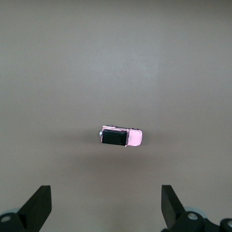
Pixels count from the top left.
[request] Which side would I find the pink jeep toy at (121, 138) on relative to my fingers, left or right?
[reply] Right
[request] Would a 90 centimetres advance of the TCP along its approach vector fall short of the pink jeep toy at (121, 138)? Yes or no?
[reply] No
